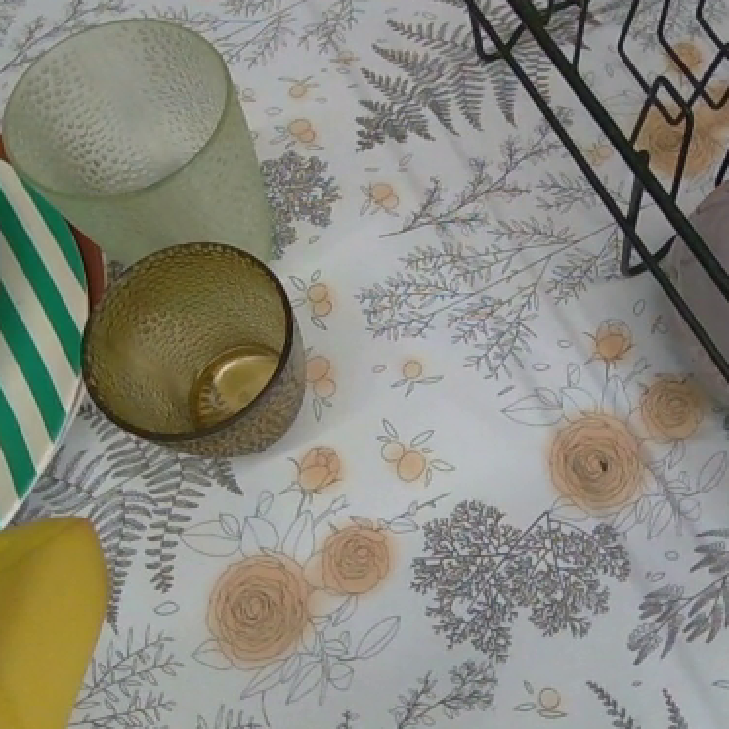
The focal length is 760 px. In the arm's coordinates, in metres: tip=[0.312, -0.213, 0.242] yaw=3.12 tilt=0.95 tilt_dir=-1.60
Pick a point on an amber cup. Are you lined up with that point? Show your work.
Amber cup: pixel (192, 346)
Spot straight below the gripper: (472, 639)
Error right in the picture ≈ -0.118 m
Error up in the picture ≈ 0.111 m
Picture right, in the arm's axes = (cos(yaw), sin(yaw)) = (cos(3.12), sin(3.12)) = (-1.000, 0.022)
Picture up, in the arm's axes = (-sin(yaw), cos(yaw)) = (-0.022, -1.000)
Move = error right · picture right + error up · picture up = -0.118 · (-1.000, 0.022) + 0.111 · (-0.022, -1.000) = (0.116, -0.114) m
Target = tip + move = (0.312, -0.213) + (0.116, -0.114) = (0.428, -0.327) m
Length of the move = √(0.116² + (-0.114)²) = 0.163 m
Lined up (within 0.02 m)? 0.163 ≥ 0.02, so no
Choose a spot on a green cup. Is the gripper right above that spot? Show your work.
Green cup: pixel (137, 141)
Spot straight below the gripper: (472, 639)
Error right in the picture ≈ -0.142 m
Error up in the picture ≈ 0.190 m
Picture right, in the arm's axes = (cos(yaw), sin(yaw)) = (cos(3.12), sin(3.12)) = (-1.000, 0.022)
Picture up, in the arm's axes = (-sin(yaw), cos(yaw)) = (-0.022, -1.000)
Move = error right · picture right + error up · picture up = -0.142 · (-1.000, 0.022) + 0.190 · (-0.022, -1.000) = (0.138, -0.193) m
Target = tip + move = (0.312, -0.213) + (0.138, -0.193) = (0.450, -0.406) m
Length of the move = √(0.138² + (-0.193)²) = 0.237 m
Lined up (within 0.02 m)? 0.237 ≥ 0.02, so no
